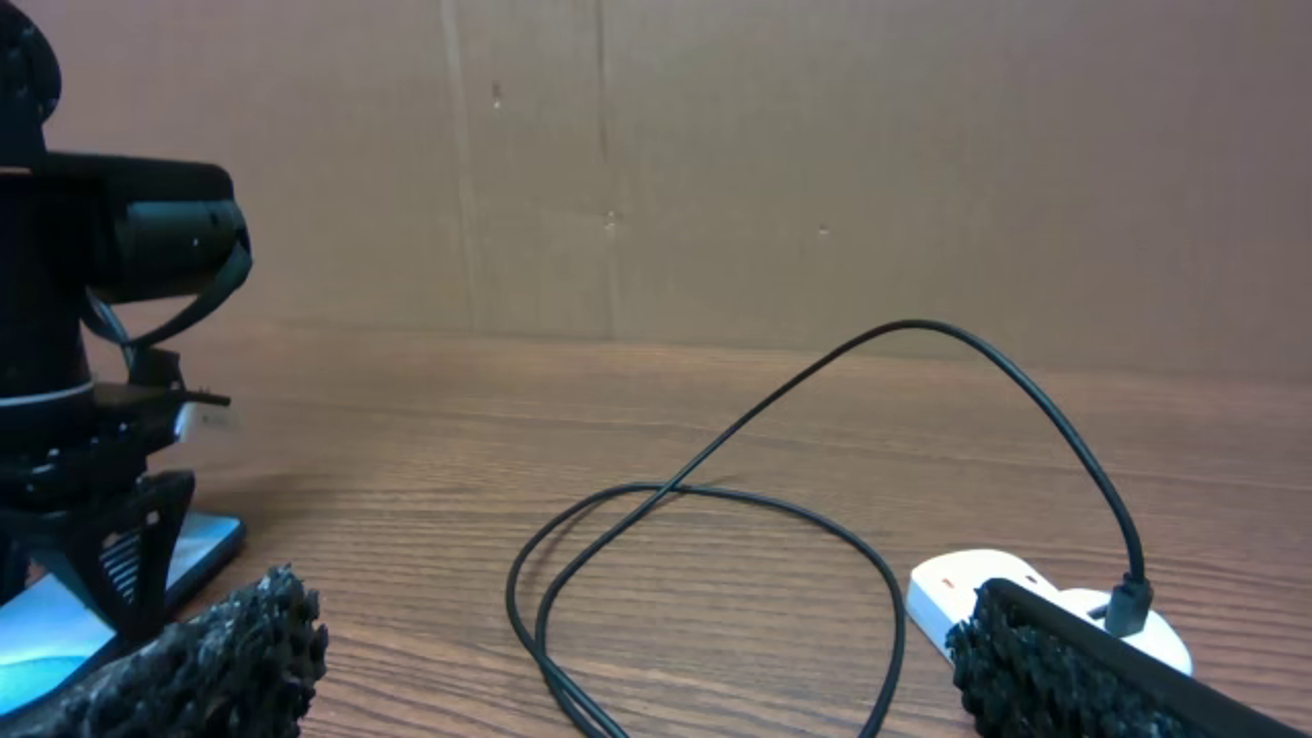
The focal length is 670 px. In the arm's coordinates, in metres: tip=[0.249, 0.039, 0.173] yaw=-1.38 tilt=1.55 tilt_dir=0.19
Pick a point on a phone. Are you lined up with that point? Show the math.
Phone: pixel (50, 628)
Where the gripper would land if it went straight down: below the image
Gap right in the image ≈ -0.290 m
Gap up in the image ≈ 0.159 m
Image right, in the arm's axes = (cos(yaw), sin(yaw)) = (cos(-1.38), sin(-1.38)) = (0.190, -0.982)
Image up, in the arm's axes = (-sin(yaw), cos(yaw)) = (0.982, 0.190)
Move = gap right · image right + gap up · image up = -0.290 · (0.190, -0.982) + 0.159 · (0.982, 0.190) = (0.101, 0.315) m
Goal = tip + move = (0.249, 0.039) + (0.101, 0.315) = (0.350, 0.354) m
Length of the move = √(0.101² + 0.315²) = 0.331 m
Lined up (within 0.02 m)? 0.331 ≥ 0.02, so no
